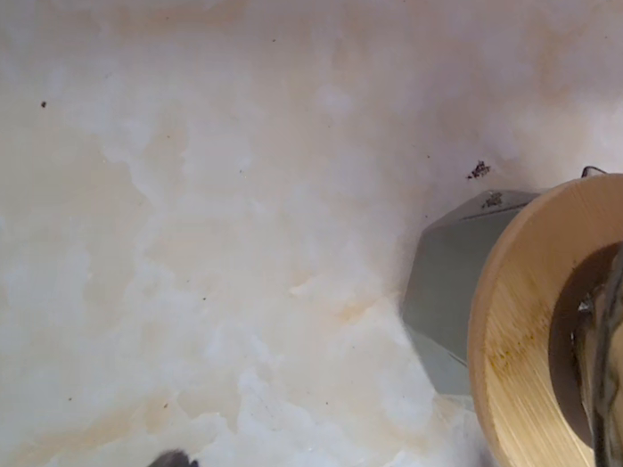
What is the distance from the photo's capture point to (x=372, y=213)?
268 millimetres

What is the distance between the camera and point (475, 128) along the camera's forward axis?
0.28m

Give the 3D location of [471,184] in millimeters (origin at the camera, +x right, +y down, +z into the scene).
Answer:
(76, -22, 275)

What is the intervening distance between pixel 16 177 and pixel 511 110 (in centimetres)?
20.5

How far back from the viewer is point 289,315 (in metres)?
0.26

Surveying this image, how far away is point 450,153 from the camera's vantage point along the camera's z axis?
0.27m

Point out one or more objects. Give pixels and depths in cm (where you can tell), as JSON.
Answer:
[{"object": "glass dripper", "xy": [610, 429]}, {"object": "wooden collar", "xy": [521, 348], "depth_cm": 16.3}]

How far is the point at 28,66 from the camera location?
0.25 meters

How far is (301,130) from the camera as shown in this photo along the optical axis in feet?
0.86

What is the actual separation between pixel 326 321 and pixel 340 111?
3.32 inches

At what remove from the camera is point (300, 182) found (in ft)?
0.86

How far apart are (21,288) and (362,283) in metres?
0.12

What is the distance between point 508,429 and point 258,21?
18.4cm

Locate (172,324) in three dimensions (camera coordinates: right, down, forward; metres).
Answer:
(-0.048, 0.030, 0.255)

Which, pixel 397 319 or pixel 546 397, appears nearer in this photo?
pixel 546 397

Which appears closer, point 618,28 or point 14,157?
point 14,157

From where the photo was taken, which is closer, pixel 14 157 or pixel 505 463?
pixel 505 463

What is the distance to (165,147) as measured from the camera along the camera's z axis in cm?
25.6
